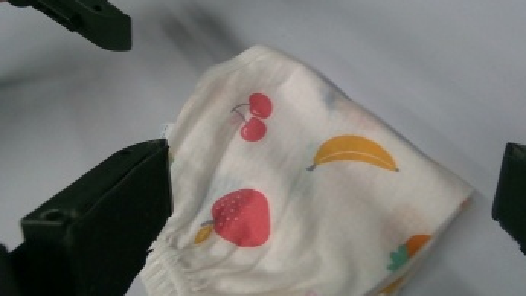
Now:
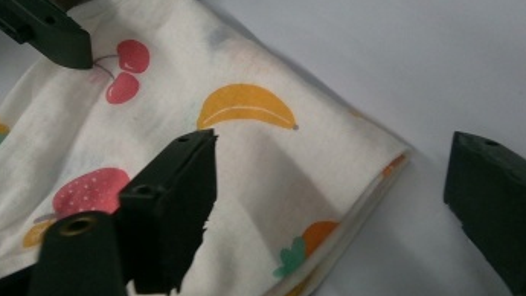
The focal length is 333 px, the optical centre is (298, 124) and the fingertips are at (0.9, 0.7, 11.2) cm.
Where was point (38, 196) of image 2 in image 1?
[196, 207]
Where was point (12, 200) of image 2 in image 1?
[184, 209]
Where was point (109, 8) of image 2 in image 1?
[241, 67]
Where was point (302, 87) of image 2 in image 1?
[400, 142]
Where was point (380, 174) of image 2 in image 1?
[460, 206]
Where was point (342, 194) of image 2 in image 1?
[434, 217]
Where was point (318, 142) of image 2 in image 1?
[415, 181]
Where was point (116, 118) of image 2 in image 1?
[254, 152]
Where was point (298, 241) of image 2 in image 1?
[402, 247]
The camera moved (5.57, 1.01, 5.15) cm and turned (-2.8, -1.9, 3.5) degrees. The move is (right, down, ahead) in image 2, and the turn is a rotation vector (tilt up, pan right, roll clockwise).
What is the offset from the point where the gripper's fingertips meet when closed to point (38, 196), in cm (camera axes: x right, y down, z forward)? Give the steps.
Match in image 1: (196, 207)
Lens distortion: small
With the camera's turn undone = (196, 207) rotated by (2.8, 1.9, -3.5) degrees = (214, 195)
Disparity in x = 214 - 38 = 176 px
Pixels from centre = 214 - 298 = -84 px
Depth = (focal length * move right - pixels from centre * move ahead) / disparity = (333 * 5.57 - (-84) * 5.15) / 176 = (1854.81 - (-432.6)) / 176 = 2287.41 / 176 = 13.0 cm
Right of the camera: about -10.3 cm
Down from the camera: about 2.8 cm
From the fingertips = (right, down, depth) - fingertips = (-10.3, 2.8, 13.0) - (0.9, 0.7, 11.2) = (-11.2, 2.1, 1.8) cm
Between the fingers? no
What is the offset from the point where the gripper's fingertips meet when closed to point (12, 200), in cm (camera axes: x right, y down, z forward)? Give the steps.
Match in image 1: (184, 209)
Lens distortion: small
With the camera's turn undone = (184, 209) rotated by (2.8, 1.9, -3.5) degrees = (202, 197)
Disparity in x = 202 - 12 = 190 px
Pixels from centre = 202 - 298 = -96 px
Depth = (focal length * move right - pixels from centre * move ahead) / disparity = (333 * 5.57 - (-96) * 5.15) / 190 = (1854.81 - (-494.4)) / 190 = 2349.21 / 190 = 12.4 cm
Right of the camera = (x - centre x) * depth / focal length = (12 - 298) * 12.4 / 333 = -10.6 cm
Down from the camera = (y - centre y) * depth / focal length = (200 - 124) * 12.4 / 333 = 2.8 cm
From the fingertips = (right, down, depth) - fingertips = (-10.6, 2.8, 12.4) - (0.9, 0.7, 11.2) = (-11.5, 2.1, 1.2) cm
Between the fingers? no
